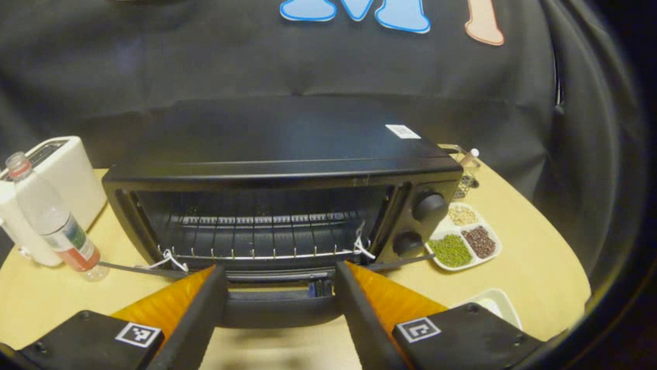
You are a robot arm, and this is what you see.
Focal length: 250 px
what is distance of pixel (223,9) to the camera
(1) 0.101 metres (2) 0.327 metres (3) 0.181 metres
(2) 0.327 metres
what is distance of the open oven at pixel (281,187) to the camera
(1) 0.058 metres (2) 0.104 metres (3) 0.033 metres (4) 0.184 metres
(4) 0.184 metres
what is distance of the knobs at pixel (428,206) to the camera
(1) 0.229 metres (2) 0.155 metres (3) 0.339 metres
(1) 0.229 metres
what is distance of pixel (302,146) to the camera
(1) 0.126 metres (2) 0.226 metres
(2) 0.226 metres
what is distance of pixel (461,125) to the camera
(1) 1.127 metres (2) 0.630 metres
(2) 0.630 metres
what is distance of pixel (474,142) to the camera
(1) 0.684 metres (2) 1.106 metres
(1) 0.684 metres
